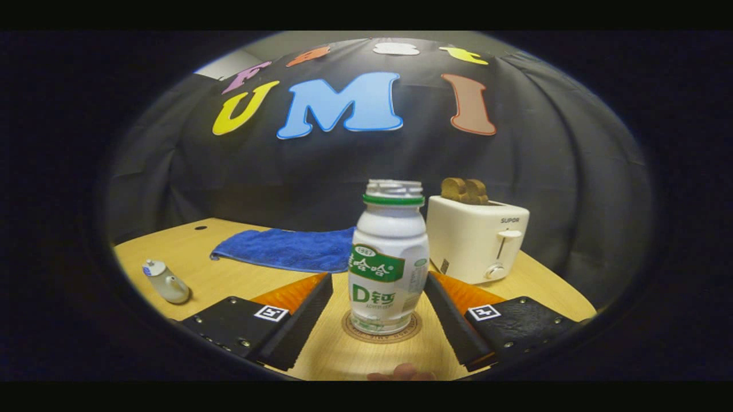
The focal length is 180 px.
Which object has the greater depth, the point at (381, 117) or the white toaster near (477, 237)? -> The point at (381, 117)
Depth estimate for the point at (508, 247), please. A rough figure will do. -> 20 centimetres
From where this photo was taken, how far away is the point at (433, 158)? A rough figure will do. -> 37 centimetres
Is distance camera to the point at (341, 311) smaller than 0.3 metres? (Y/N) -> Y
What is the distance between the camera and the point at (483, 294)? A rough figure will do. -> 9 centimetres
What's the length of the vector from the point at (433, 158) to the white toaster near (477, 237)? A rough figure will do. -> 25 centimetres
